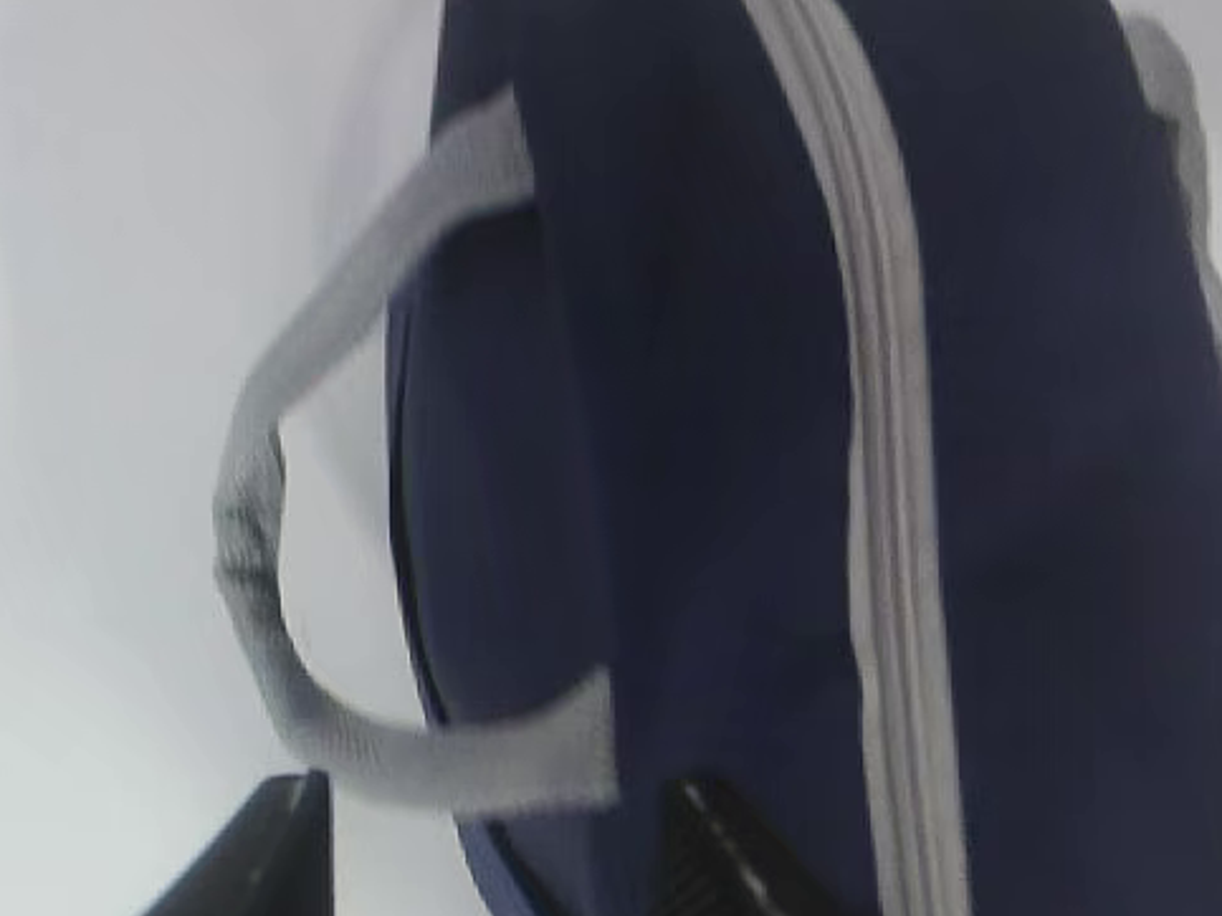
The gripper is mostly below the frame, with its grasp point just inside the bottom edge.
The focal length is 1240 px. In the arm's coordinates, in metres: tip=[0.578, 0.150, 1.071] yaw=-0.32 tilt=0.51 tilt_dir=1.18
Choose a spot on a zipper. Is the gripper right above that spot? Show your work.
Zipper: pixel (813, 46)
Where the gripper would land: (449, 770)
Offset right in the image ~ 0.046 m
Offset up in the image ~ 0.115 m
Image right, in the arm's axes = (cos(yaw), sin(yaw)) = (cos(-0.32), sin(-0.32)) = (0.949, -0.315)
Image up, in the arm's axes = (-sin(yaw), cos(yaw)) = (0.315, 0.949)
Move = offset right * image right + offset up * image up = 0.046 * (0.949, -0.315) + 0.115 * (0.315, 0.949) = (0.080, 0.095) m
Goal = tip + move = (0.578, 0.150) + (0.080, 0.095) = (0.658, 0.245) m
Distance to move = sqrt(0.080**2 + 0.095**2) = 0.124 m
Lined up (within 0.02 m)? 0.124 >= 0.02, so no
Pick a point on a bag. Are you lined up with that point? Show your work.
Bag: pixel (823, 482)
Where the gripper would land: (449, 770)
Offset right in the image ~ 0.050 m
Offset up in the image ~ 0.052 m
Image right, in the arm's axes = (cos(yaw), sin(yaw)) = (cos(-0.32), sin(-0.32)) = (0.949, -0.315)
Image up, in the arm's axes = (-sin(yaw), cos(yaw)) = (0.315, 0.949)
Move = offset right * image right + offset up * image up = 0.050 * (0.949, -0.315) + 0.052 * (0.315, 0.949) = (0.064, 0.034) m
Goal = tip + move = (0.578, 0.150) + (0.064, 0.034) = (0.642, 0.184) m
Distance to move = sqrt(0.064**2 + 0.034**2) = 0.072 m
Lined up (within 0.02 m)? 0.072 >= 0.02, so no
